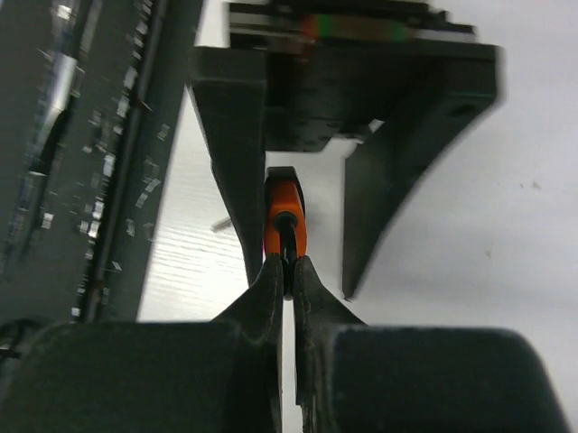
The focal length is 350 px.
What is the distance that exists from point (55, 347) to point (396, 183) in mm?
124

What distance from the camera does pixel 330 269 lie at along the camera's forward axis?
9.81 inches

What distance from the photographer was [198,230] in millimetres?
257

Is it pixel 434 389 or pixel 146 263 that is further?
pixel 146 263

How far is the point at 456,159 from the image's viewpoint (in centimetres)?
25.6

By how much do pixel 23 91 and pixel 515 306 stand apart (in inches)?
15.59

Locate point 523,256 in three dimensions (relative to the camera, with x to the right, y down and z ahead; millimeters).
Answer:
(163, 25, 246)

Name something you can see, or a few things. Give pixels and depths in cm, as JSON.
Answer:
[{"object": "black key", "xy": [285, 237], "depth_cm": 14.7}]

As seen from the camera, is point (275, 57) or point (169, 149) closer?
point (275, 57)

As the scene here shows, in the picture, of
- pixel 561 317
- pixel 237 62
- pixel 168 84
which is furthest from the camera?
pixel 168 84

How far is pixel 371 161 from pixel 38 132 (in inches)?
10.20

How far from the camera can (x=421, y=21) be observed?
0.104 metres

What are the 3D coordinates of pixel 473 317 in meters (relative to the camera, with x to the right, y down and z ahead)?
(0.125, 0.067, 0.242)

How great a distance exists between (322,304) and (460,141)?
0.711ft

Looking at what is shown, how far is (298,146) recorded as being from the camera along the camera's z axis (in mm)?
179

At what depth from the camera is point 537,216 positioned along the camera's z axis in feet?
0.818

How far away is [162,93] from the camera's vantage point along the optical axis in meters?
0.282

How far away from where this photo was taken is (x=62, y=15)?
0.276m
